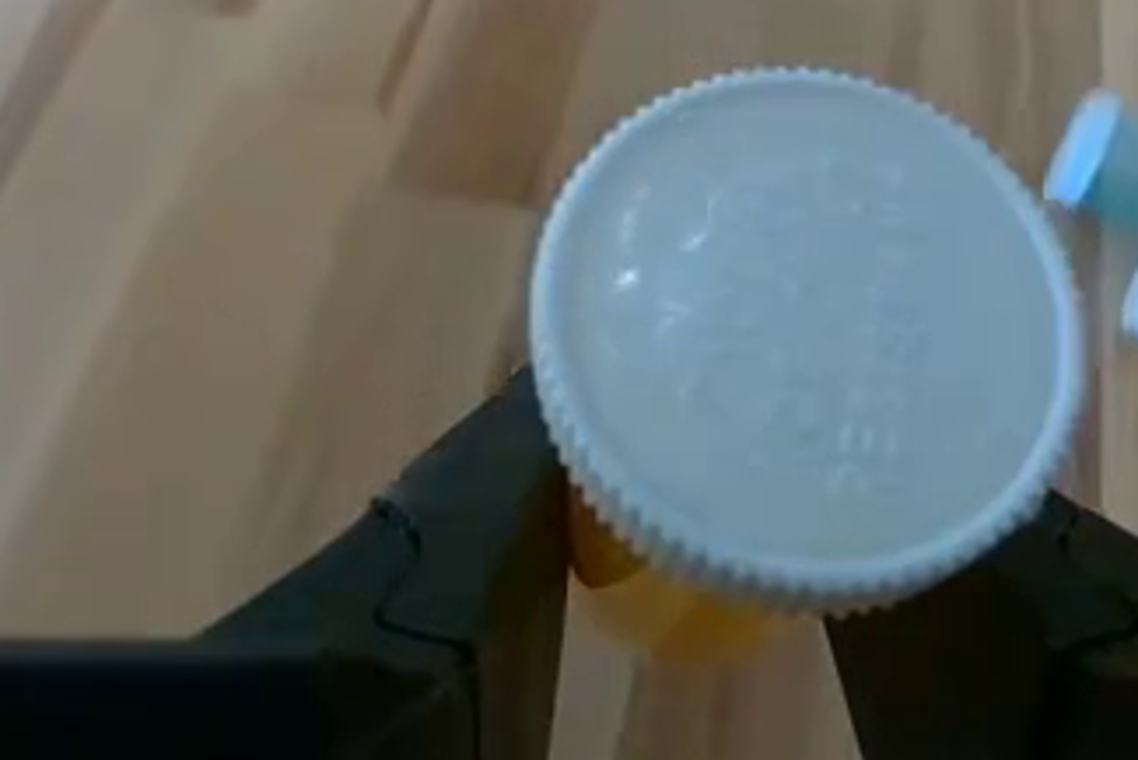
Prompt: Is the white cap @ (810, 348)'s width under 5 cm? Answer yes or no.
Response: Yes

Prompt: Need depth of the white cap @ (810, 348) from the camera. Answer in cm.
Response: 6.5 cm

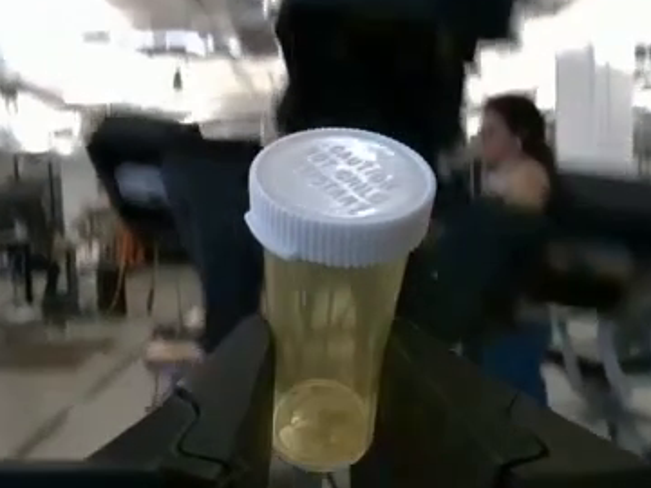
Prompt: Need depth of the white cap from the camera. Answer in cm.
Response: 8.3 cm

